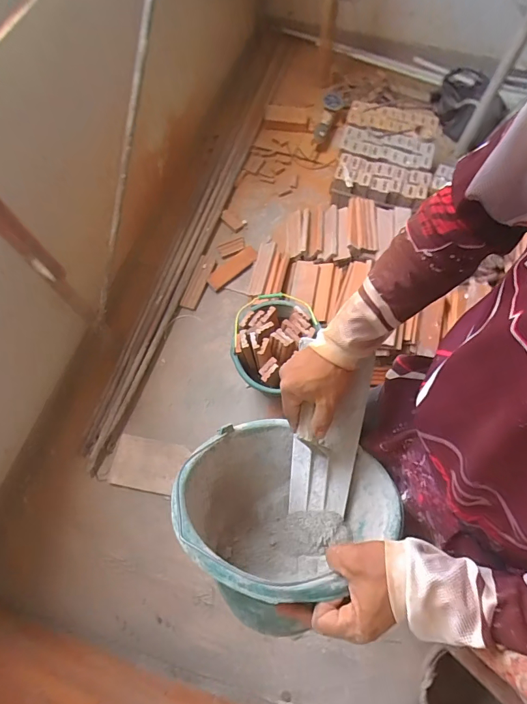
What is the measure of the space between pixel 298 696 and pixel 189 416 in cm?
83.9

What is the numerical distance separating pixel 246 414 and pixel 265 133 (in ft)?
4.07

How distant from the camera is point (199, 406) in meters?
1.36

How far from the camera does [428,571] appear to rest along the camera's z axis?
34.6 cm

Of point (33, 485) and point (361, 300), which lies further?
point (33, 485)

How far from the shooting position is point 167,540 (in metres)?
1.21

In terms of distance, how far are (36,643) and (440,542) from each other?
1.07m

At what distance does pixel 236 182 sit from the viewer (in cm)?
170.4

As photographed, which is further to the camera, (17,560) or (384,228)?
(384,228)

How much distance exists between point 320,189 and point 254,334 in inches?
36.65

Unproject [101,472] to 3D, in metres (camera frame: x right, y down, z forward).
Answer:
(-0.517, 0.385, 1.276)

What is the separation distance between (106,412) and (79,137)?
2.685 feet

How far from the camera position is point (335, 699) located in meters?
1.08

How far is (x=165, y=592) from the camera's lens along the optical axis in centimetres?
116.6

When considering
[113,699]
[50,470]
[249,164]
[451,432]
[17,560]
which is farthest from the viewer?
[249,164]

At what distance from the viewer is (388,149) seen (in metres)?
1.50

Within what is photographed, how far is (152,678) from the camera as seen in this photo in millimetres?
1031

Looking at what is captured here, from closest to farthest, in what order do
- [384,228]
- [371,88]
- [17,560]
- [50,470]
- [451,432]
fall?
[451,432], [17,560], [50,470], [384,228], [371,88]

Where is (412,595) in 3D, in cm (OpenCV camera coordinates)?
(12.8, 21.0, 34.2)

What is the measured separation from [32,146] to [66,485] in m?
0.98

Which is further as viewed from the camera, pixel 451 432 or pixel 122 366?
pixel 122 366

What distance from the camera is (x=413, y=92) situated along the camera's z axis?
6.217 ft

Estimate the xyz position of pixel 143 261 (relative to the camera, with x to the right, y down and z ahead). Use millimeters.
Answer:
(-424, -321, 1412)
